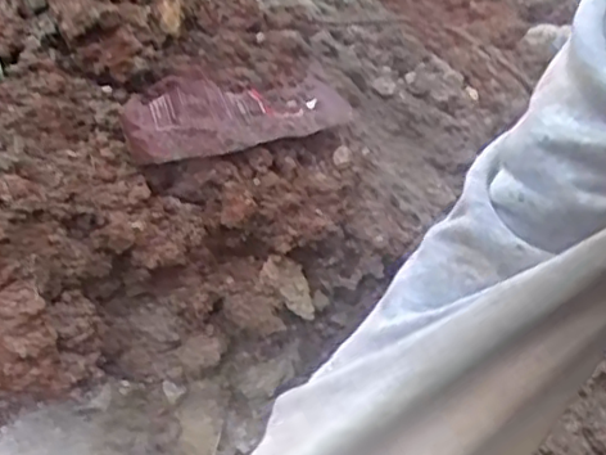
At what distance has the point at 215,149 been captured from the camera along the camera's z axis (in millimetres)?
389

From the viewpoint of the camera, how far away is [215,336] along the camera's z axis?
1.323 ft

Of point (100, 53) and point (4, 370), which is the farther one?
point (100, 53)

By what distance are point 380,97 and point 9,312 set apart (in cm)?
32.5

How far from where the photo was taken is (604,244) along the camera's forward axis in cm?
27.1

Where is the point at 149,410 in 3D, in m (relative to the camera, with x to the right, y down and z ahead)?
(-0.075, 0.090, 0.398)

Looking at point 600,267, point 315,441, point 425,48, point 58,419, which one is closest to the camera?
point 600,267

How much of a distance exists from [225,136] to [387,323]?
0.430ft

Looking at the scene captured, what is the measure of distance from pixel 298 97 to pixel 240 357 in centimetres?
14.4

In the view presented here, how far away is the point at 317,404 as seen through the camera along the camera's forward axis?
312mm

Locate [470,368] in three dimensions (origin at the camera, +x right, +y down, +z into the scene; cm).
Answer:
(5.8, 4.9, 28.5)

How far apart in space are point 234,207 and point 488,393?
0.157 meters

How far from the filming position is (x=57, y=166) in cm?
35.9

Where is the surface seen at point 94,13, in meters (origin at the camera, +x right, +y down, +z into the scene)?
(-0.098, -0.100, 0.380)

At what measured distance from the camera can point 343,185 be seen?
1.462ft

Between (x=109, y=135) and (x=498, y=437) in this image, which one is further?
(x=109, y=135)

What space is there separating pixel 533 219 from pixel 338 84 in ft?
0.774

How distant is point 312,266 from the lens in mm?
440

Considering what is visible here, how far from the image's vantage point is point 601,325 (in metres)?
0.286

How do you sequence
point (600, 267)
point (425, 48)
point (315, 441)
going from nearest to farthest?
point (600, 267) → point (315, 441) → point (425, 48)

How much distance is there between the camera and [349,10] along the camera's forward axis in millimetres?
633

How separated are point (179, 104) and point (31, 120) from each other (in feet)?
0.220
